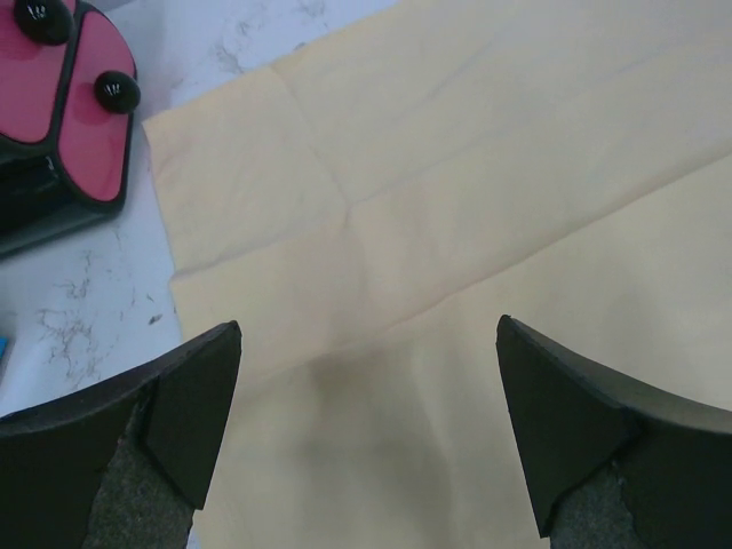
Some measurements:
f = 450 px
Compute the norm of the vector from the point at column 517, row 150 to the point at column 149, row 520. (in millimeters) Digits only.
240
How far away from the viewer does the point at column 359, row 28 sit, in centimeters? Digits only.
34.0
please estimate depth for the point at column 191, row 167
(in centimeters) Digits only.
32.0
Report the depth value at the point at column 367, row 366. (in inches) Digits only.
8.6
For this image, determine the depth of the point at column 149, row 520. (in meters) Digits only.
0.090
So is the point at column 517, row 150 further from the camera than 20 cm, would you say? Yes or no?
yes
